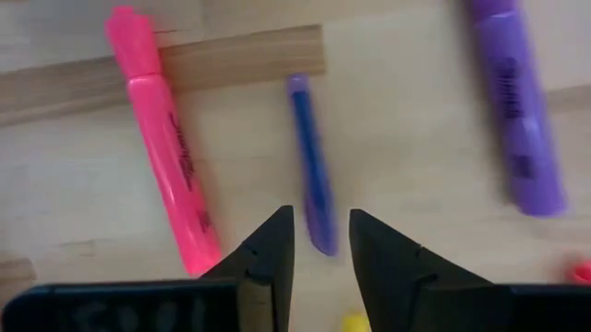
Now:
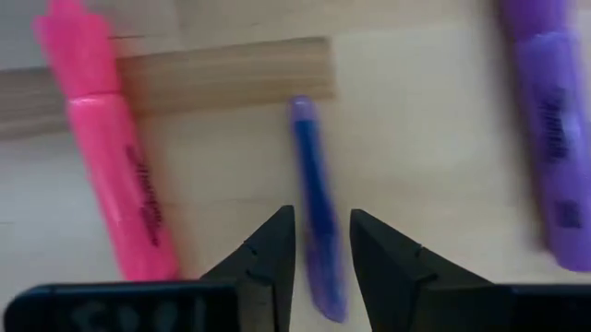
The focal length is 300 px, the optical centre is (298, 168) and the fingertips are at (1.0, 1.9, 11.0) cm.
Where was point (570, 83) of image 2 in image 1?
[519, 55]
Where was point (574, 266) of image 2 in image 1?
[530, 210]
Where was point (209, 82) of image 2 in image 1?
[227, 64]
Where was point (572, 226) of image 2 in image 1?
[529, 177]
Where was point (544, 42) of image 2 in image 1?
[499, 21]
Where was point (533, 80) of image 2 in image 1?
[489, 54]
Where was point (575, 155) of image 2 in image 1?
[528, 116]
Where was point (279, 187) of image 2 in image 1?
[283, 146]
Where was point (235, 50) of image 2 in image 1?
[247, 38]
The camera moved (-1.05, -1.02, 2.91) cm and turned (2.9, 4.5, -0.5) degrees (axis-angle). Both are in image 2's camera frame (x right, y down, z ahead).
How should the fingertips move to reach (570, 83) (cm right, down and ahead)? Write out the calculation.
Match in image 1: (519, 55)
Lens distortion: small
With the camera's turn undone = (519, 55) rotated by (-2.9, -4.5, 0.5) degrees = (482, 79)
Disparity in x = 482 - 570 = -88 px
Pixels from centre = 482 - 298 = 184 px
Depth = (focal length * move right - pixels from centre * move ahead) / disparity = (300 * (-1.05) - 184 * 2.91) / (-88) = (-315 - 535.44) / (-88) = -850.44 / (-88) = 9.7 cm
Right of the camera: about 8.9 cm
Down from the camera: about -2.8 cm
From the fingertips = (right, down, depth) - fingertips = (8.9, -2.8, 9.7) - (1.0, 1.9, 11.0) = (7.9, -4.7, -1.3) cm
Between the fingers? no
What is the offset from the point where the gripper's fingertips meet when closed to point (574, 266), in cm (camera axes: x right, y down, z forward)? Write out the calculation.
Match in image 1: (530, 210)
Lens distortion: small
With the camera's turn undone = (530, 210) rotated by (-2.9, -4.5, 0.5) degrees = (496, 225)
Disparity in x = 496 - 574 = -78 px
Pixels from centre = 496 - 298 = 198 px
Depth = (focal length * move right - pixels from centre * move ahead) / disparity = (300 * (-1.05) - 198 * 2.91) / (-78) = (-315 - 576.18) / (-78) = -891.18 / (-78) = 11.4 cm
Right of the camera: about 10.7 cm
Down from the camera: about 3.8 cm
From the fingertips = (right, down, depth) - fingertips = (10.7, 3.8, 11.4) - (1.0, 1.9, 11.0) = (9.7, 1.9, 0.4) cm
Between the fingers? no
